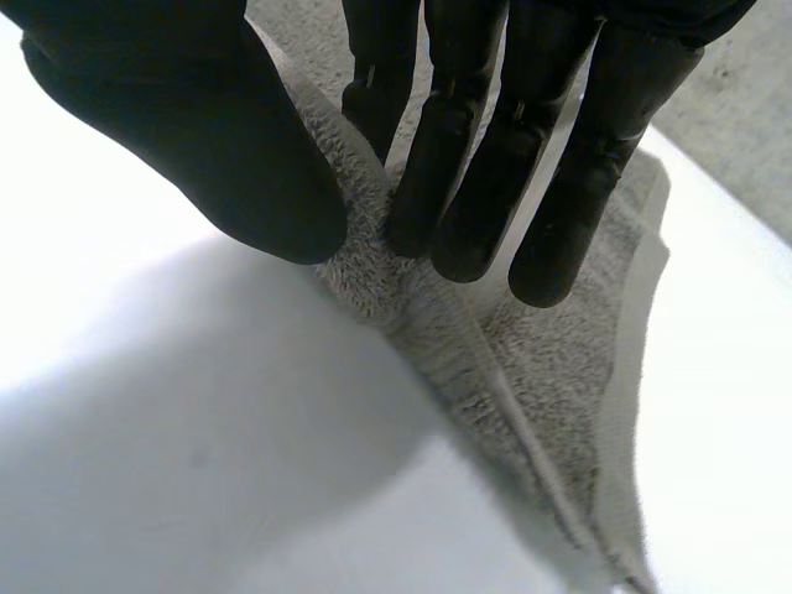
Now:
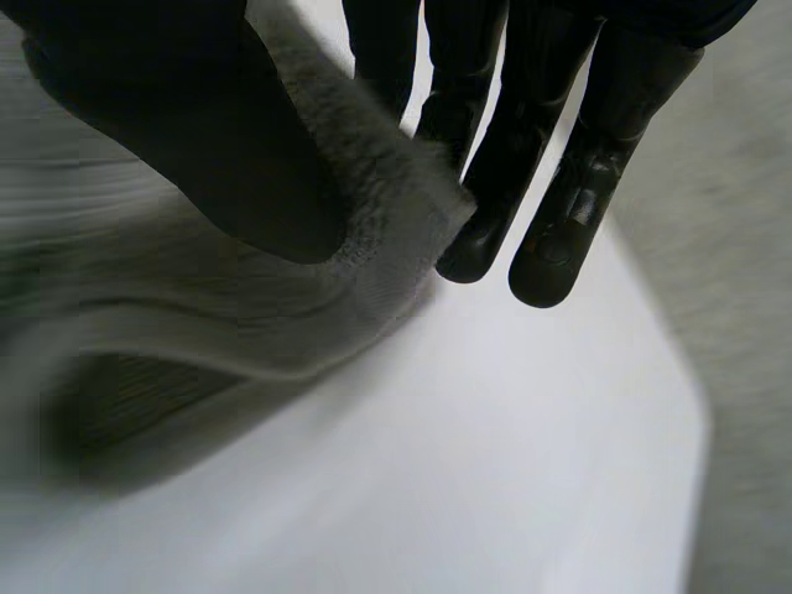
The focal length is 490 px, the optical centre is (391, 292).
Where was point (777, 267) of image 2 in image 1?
out of view
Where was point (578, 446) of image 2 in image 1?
out of view
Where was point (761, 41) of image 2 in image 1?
out of view
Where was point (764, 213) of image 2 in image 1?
out of view
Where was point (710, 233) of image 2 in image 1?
out of view
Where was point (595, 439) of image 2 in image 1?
out of view
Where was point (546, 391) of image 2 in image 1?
out of view
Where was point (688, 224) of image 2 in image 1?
out of view
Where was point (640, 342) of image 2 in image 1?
out of view
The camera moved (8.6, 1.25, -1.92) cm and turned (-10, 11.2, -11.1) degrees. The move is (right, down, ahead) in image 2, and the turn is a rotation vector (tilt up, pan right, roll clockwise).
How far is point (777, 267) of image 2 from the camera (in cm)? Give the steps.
Same point in image 1: out of view, so can't triangulate
Depth by eye ~ 49.9 cm
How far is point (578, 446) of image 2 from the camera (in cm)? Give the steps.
Same point in image 1: out of view, so can't triangulate
Depth by eye ~ 43.5 cm
